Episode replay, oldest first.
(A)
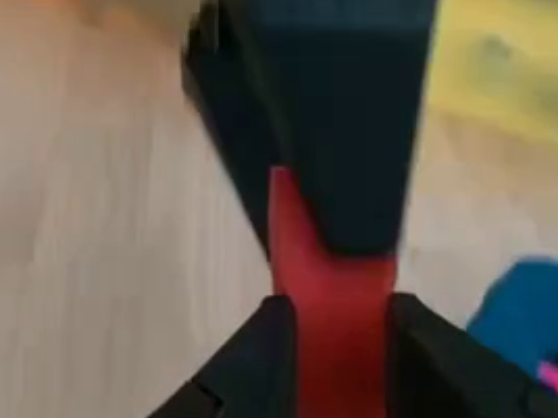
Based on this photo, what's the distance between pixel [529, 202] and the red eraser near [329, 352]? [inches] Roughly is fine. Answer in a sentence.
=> I get 14 in.
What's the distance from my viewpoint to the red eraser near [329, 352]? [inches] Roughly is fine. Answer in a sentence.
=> It's about 4 in away.
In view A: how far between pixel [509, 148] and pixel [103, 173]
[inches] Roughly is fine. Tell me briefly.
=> About 11 in.
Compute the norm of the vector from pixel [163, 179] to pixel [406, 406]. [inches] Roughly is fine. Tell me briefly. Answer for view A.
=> 10 in
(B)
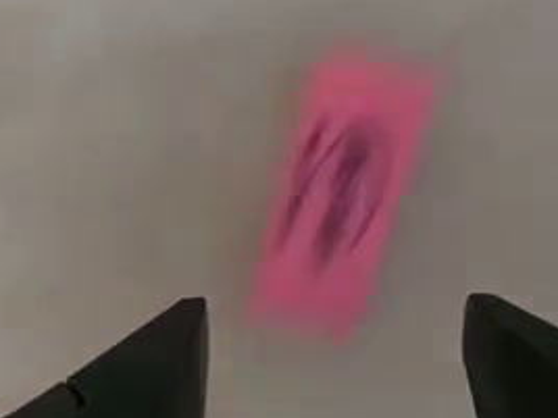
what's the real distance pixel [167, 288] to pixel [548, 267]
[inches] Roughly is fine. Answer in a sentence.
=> It comes to 3 in.
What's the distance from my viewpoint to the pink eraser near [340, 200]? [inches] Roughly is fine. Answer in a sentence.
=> The depth is 5 in.
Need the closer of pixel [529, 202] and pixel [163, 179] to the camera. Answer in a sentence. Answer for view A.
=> That would be pixel [163, 179].
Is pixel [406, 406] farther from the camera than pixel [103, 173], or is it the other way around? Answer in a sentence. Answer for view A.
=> That's pixel [103, 173].
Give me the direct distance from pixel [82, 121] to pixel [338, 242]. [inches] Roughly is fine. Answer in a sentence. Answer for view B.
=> My estimate is 2 in.
